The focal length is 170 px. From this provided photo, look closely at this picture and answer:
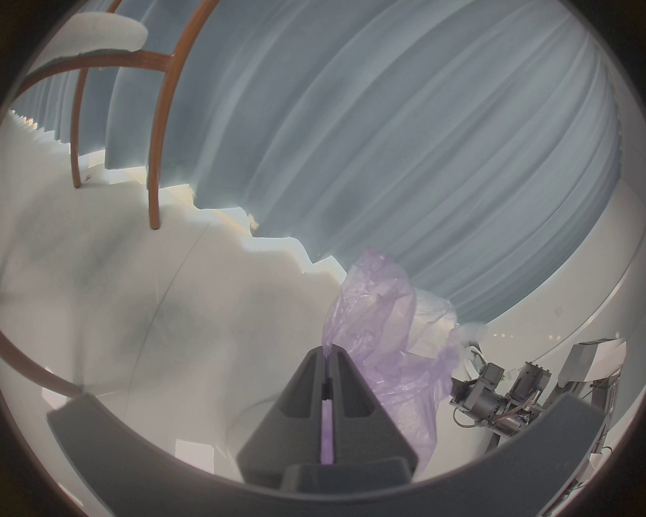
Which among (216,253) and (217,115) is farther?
(216,253)

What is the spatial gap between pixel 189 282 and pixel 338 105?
0.49 meters

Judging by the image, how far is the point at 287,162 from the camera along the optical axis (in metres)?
0.36

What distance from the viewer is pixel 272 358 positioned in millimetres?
369

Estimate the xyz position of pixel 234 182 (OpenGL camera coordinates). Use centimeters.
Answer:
(-24.7, 21.5, -43.2)

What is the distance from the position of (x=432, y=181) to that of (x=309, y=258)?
18.38 inches

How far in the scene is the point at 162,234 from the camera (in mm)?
349

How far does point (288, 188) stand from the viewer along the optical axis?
0.41 m

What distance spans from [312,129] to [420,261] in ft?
1.95

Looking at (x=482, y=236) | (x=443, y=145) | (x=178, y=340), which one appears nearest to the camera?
(x=178, y=340)

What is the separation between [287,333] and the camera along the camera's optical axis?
1.439ft

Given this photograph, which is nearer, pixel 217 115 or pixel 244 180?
pixel 217 115

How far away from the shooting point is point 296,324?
473 millimetres

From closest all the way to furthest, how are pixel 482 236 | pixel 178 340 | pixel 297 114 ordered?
pixel 178 340
pixel 297 114
pixel 482 236

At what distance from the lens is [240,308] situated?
39.3 cm

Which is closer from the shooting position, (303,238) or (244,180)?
(244,180)

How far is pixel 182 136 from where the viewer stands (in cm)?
30.3

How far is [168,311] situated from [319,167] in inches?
18.40

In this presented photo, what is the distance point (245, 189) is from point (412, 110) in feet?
1.64

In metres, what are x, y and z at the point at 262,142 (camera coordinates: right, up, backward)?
(-0.150, 0.291, -0.371)

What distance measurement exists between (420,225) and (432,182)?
0.14m

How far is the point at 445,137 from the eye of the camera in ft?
1.00

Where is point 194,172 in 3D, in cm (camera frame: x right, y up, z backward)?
(-37.5, 25.5, -40.4)
